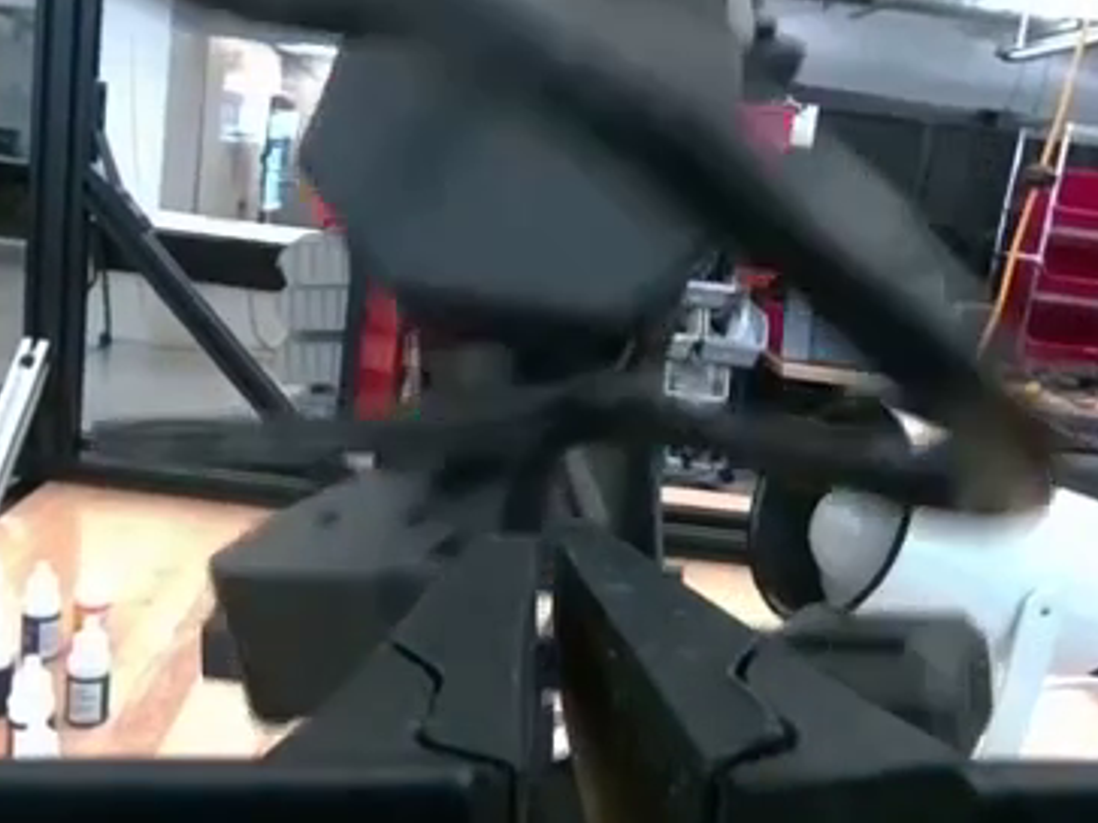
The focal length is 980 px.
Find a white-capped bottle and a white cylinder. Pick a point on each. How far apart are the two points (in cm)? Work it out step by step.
White-capped bottle: pixel (92, 667), depth ≈ 43.3 cm
White cylinder: pixel (972, 564), depth ≈ 40.9 cm
Offset in the image plane ≈ 38.2 cm
Depth offset = 43.3 - 40.9 = 2.4 cm
Straight-line distance = √(offset in the image plane² + depth offset²) = √(38.2² + 2.4²) = 38.3 cm
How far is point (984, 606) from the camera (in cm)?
41.5
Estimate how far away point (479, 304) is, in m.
0.137
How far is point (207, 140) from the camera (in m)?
4.544
